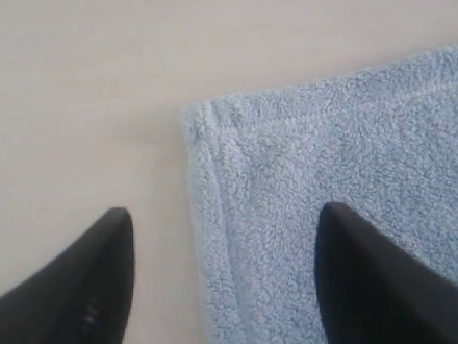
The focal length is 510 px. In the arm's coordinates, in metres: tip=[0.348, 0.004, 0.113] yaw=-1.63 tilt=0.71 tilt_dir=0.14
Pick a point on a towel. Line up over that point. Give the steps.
Towel: pixel (436, 142)
Spot straight below the gripper: (275, 289)
Error right in the image: about 0.083 m
Error up in the image: about 0.072 m
Image right, in the arm's axes = (cos(yaw), sin(yaw)) = (cos(-1.63), sin(-1.63)) = (-0.059, -0.998)
Image up, in the arm's axes = (-sin(yaw), cos(yaw)) = (0.998, -0.059)
Move = error right * image right + error up * image up = 0.083 * (-0.059, -0.998) + 0.072 * (0.998, -0.059) = (0.067, -0.087) m
New position = tip + move = (0.348, 0.004) + (0.067, -0.087) = (0.415, -0.083) m
Distance to move = sqrt(0.067^2 + (-0.087)^2) = 0.110 m
Lined up before moving (within 0.02 m)? 0.110 >= 0.02, so no
